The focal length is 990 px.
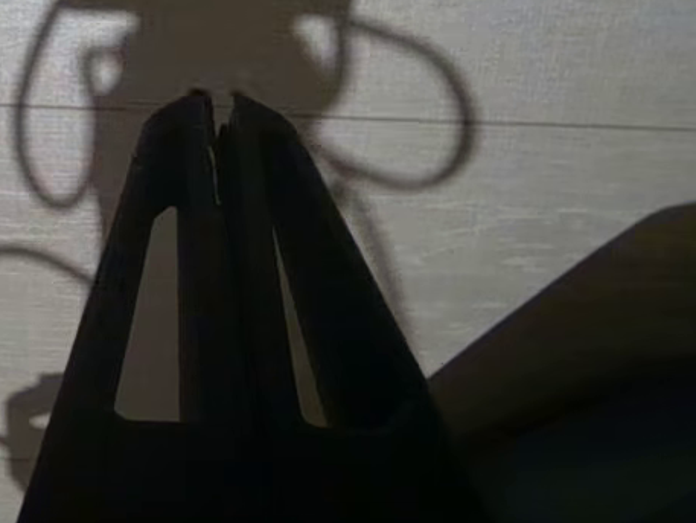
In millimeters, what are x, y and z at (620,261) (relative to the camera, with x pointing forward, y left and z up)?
(521, -128, 2)

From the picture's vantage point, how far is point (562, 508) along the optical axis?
0.462 meters

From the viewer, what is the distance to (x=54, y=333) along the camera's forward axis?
19.07 inches

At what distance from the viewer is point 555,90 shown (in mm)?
476

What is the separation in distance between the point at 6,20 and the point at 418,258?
8.93 inches

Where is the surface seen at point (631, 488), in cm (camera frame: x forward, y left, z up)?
(46.0, -11.4, -9.4)

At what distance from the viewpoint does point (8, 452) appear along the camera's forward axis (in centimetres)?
50.9

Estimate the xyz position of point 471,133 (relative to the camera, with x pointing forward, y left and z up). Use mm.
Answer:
(478, -54, 60)

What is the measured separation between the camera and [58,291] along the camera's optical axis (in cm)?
47.4

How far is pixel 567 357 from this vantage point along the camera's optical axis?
0.539 m

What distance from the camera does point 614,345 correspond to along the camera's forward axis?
1.775 ft

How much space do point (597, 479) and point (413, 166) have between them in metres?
0.159

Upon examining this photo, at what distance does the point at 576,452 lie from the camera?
50.8cm

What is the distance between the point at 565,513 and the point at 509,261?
0.393ft

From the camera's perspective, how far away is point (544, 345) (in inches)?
21.04
